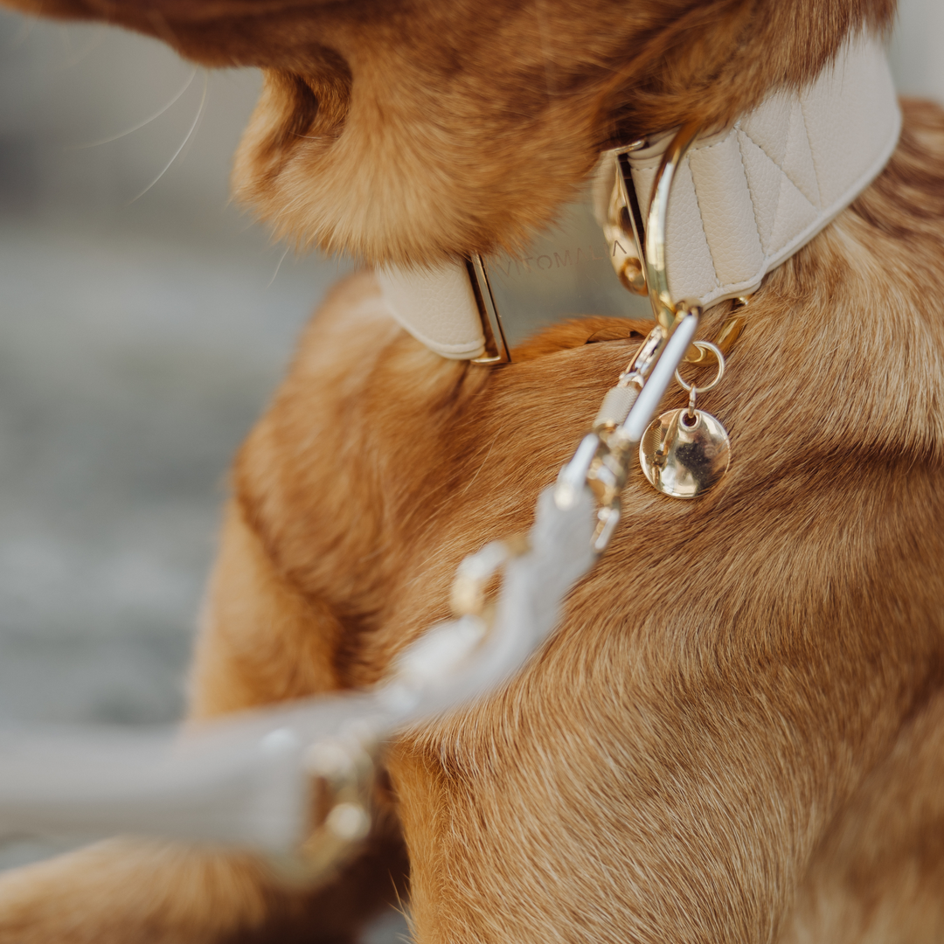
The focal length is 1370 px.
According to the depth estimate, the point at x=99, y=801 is 9.0 in from the camera.
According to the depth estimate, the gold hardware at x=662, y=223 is 12.5 in from the camera.
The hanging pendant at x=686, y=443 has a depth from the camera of 13.3 in.
